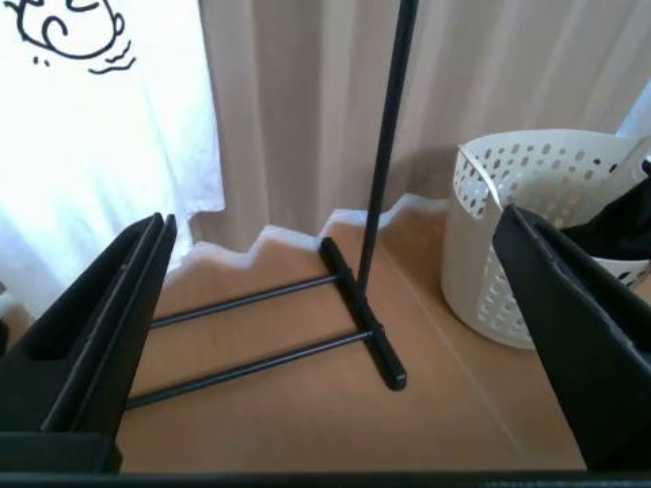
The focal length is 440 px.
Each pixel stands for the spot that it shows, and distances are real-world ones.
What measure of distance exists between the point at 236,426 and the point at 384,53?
775 millimetres

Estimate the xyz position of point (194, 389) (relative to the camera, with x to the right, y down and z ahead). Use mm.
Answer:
(-252, 282, 836)

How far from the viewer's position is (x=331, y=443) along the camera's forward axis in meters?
0.79

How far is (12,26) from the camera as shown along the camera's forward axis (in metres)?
0.35

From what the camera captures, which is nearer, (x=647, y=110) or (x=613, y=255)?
(x=613, y=255)

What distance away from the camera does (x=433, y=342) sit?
0.94m

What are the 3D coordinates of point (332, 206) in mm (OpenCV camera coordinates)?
(19, -95, 1125)

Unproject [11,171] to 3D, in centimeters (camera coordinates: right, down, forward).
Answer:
(-28.6, -6.6, 38.4)

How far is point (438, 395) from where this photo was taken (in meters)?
0.86

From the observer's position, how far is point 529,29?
94.9 cm

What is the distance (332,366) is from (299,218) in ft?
1.25

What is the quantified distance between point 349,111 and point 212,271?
495mm

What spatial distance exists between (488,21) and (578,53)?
305 mm

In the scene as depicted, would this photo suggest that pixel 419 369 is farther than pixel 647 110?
No

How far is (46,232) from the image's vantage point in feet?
1.44

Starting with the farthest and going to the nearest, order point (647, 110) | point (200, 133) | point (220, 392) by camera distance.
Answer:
point (647, 110), point (220, 392), point (200, 133)

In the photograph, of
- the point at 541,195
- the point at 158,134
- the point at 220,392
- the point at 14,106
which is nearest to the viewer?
the point at 14,106

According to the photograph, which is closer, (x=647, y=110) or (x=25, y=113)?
(x=25, y=113)

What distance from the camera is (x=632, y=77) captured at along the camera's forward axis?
1190 millimetres

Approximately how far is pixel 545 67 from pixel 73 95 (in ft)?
3.32

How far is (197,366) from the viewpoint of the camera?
0.88 m

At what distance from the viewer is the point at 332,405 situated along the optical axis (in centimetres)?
83.6

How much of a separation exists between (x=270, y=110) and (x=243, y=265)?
1.273 ft
